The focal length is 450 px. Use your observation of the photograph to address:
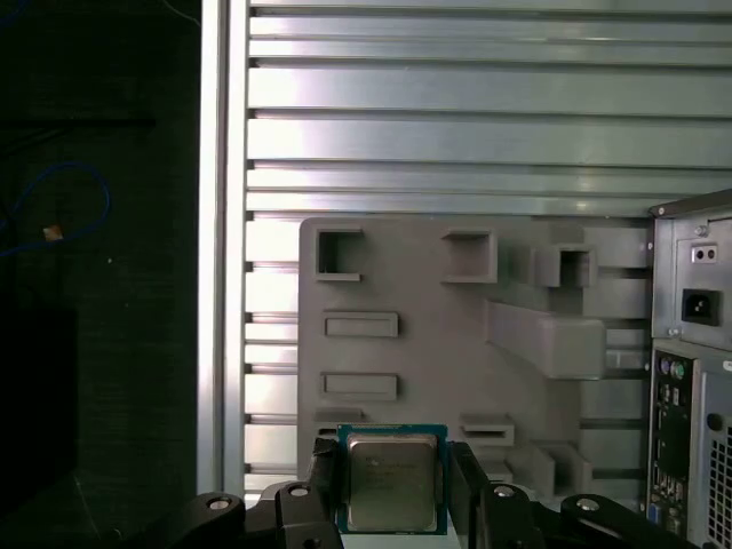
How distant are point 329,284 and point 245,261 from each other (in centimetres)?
7.0

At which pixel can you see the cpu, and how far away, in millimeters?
(389, 478), 145 millimeters

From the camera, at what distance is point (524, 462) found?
0.341m

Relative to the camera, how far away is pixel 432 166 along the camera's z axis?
13.87 inches

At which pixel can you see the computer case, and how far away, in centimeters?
[689,344], 31.6 centimeters

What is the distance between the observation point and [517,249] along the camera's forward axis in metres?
0.346

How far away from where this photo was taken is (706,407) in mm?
287

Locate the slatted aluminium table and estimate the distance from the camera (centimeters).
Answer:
[458,137], 35.2 centimeters

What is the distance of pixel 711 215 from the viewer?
11.94 inches

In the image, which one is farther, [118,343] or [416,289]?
[118,343]

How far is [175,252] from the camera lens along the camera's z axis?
1.194m

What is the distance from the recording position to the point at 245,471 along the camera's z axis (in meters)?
0.357

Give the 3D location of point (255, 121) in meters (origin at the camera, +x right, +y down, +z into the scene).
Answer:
(-0.087, -0.124, 0.353)

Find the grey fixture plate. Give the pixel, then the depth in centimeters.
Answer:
(458,383), 34.7 centimeters

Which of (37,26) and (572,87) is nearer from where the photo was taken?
(572,87)

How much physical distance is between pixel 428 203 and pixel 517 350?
13.7 cm

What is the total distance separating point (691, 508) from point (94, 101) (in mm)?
1437

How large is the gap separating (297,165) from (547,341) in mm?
232

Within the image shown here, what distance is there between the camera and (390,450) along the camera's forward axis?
0.477ft

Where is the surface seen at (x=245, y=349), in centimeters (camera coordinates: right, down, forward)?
(-9.5, 5.4, 35.5)

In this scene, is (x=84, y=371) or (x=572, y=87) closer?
(x=572, y=87)
